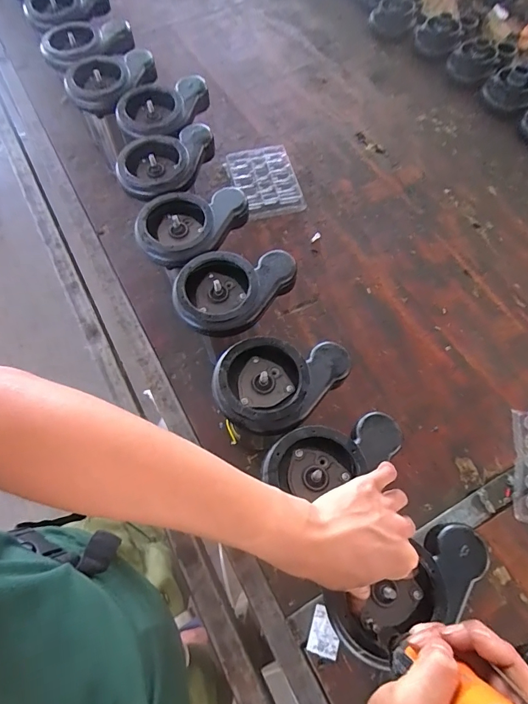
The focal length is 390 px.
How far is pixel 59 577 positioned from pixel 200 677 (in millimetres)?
274

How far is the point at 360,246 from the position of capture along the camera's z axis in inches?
31.32

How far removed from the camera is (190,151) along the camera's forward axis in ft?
2.194

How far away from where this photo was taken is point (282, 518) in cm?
29.4

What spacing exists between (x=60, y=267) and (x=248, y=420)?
54.6 centimetres

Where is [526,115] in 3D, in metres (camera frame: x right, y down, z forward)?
(0.622, -0.559, 0.956)

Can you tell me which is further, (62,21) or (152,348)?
(62,21)

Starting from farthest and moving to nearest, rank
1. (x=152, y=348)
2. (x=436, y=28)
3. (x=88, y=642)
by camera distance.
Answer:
(x=436, y=28) → (x=152, y=348) → (x=88, y=642)

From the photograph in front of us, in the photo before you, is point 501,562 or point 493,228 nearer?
point 501,562

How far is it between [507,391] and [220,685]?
26.59 inches

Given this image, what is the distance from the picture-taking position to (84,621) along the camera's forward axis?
1.053ft

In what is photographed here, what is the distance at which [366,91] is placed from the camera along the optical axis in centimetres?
104.8

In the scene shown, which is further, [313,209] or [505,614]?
[313,209]

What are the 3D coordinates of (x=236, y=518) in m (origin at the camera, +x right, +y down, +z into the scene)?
(-0.019, 0.119, 0.276)

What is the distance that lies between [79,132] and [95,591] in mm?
905

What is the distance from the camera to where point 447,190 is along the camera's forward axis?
86.9cm

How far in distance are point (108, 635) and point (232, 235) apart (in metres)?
0.654

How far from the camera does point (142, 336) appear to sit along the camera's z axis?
27.91 inches

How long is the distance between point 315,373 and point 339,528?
0.200 m

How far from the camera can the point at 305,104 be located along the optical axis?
0.990 metres

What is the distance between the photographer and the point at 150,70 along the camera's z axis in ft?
2.440

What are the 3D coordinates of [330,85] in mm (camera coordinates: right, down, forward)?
(174, -690, 1058)

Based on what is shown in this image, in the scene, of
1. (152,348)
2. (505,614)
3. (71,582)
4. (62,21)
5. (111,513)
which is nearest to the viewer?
(111,513)
